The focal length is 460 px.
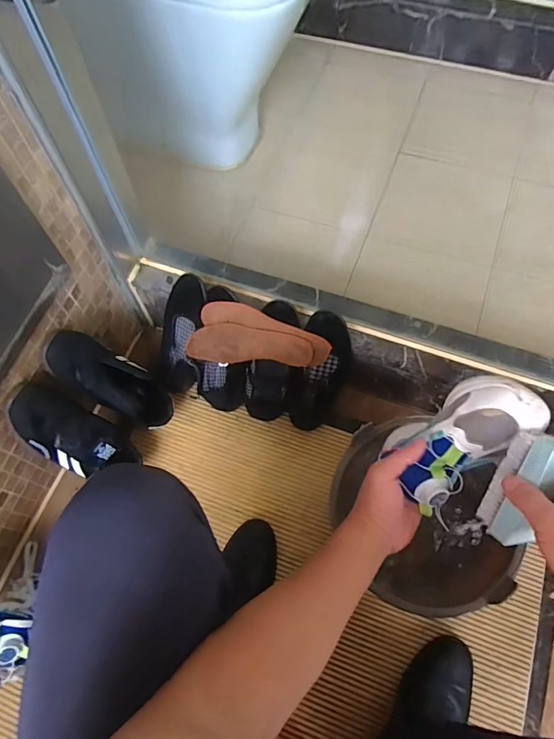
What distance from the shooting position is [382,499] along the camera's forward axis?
49.0cm

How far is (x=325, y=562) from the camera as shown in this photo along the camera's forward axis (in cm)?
45.1

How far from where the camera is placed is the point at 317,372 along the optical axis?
2.763 ft

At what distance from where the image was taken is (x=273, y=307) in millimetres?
831

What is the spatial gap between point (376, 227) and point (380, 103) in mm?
469

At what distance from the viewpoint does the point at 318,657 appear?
40.1cm

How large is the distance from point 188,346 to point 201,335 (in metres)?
0.03

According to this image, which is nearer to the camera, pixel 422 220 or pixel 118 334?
pixel 118 334

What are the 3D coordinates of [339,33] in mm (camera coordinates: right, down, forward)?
(194, -1026, 1494)

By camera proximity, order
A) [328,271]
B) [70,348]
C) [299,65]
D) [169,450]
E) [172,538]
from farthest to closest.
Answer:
[299,65] > [328,271] > [169,450] > [70,348] > [172,538]

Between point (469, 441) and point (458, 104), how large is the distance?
120.7 centimetres

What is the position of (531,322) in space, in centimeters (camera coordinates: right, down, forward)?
(55.6, -9.8, 100.8)

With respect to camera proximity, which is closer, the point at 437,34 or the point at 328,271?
the point at 328,271

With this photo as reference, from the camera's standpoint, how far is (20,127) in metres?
0.62

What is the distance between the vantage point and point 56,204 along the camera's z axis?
72.0 centimetres

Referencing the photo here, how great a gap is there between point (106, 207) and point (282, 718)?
2.527ft

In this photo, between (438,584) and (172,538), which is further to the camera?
(438,584)

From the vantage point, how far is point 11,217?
0.64 metres

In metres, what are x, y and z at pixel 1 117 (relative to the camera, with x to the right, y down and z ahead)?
(-0.341, -0.309, 0.593)

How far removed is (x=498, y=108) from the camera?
1.32 m

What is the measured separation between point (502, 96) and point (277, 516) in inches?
51.93

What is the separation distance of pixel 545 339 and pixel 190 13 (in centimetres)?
97.2

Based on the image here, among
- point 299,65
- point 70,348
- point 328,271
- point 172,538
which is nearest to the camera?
point 172,538
